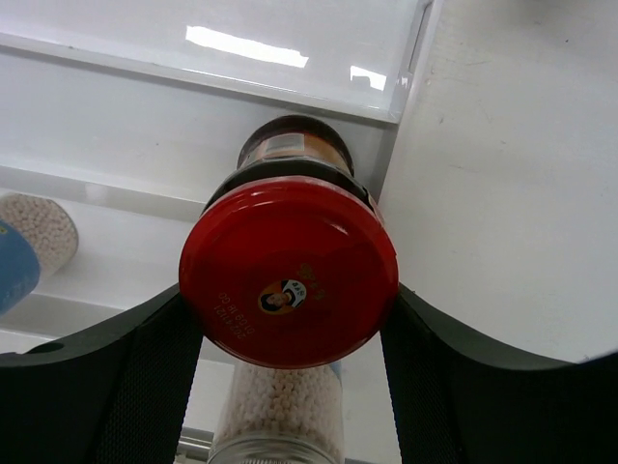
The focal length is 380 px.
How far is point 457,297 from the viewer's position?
10.94 inches

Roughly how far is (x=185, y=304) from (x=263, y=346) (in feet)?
0.092

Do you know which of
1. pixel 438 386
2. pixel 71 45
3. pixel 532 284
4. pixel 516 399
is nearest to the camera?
pixel 516 399

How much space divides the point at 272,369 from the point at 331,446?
0.041m

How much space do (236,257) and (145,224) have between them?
0.180 m

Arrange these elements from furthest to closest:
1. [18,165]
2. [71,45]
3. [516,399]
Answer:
[18,165] > [71,45] > [516,399]

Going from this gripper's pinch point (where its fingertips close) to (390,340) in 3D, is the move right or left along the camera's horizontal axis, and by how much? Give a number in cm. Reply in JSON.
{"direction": "right", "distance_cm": 3.2}

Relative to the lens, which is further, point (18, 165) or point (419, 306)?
point (18, 165)

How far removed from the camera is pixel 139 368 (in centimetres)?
8.6

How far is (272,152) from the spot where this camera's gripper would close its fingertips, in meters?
0.053

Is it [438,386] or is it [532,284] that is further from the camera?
[532,284]

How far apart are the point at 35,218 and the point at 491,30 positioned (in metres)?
0.293

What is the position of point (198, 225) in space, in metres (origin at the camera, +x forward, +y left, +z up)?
(0.106, 0.031, 0.003)

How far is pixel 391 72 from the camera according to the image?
21.2 cm

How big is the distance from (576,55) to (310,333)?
0.217 meters

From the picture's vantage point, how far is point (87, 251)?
0.271 m

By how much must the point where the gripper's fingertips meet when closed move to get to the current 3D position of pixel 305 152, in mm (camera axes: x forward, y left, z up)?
(6, -5, 52)

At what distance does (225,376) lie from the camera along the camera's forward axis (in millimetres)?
323

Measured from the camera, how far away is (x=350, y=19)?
20.2 centimetres

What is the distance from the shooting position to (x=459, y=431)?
0.068m

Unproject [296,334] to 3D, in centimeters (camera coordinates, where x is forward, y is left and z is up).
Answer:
(12.0, 0.4, -3.1)

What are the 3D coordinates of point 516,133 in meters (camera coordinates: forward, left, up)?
(0.228, -0.126, 0.063)

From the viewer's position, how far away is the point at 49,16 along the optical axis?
0.207m

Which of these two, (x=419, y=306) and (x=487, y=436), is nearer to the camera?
(x=487, y=436)

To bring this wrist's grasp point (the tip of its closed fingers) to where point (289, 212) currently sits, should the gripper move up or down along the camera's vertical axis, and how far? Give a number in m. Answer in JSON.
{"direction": "up", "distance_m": 0.023}

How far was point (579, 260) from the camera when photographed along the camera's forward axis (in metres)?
0.260
